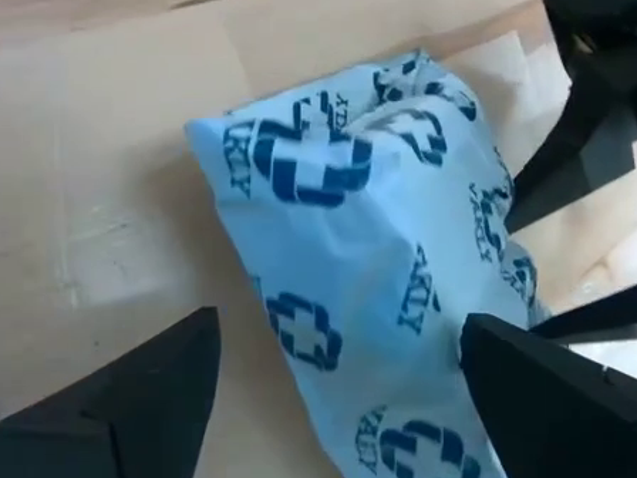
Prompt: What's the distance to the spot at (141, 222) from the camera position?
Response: Maybe 13.1cm.

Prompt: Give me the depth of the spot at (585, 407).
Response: Its depth is about 6.7cm.

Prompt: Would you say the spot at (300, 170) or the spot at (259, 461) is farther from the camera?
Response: The spot at (259, 461), by depth.

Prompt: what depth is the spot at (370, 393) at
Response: About 11.9cm from the camera.

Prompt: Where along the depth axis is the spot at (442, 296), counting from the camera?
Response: Depth: 11.3cm.

